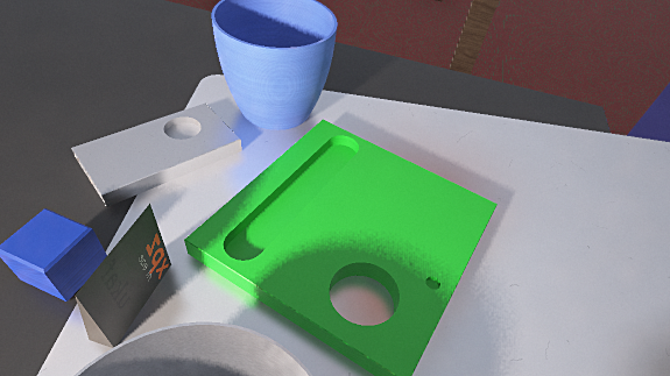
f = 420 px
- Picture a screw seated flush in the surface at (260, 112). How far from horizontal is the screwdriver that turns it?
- 17 deg
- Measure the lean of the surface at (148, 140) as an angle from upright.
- 90 deg
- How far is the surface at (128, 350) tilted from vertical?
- 1 deg
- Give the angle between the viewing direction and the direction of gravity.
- 44 deg
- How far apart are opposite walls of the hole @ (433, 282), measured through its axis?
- 0.8 cm
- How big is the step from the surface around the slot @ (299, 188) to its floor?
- 0.9 cm
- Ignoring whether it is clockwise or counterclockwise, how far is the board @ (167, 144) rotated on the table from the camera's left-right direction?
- 40 deg
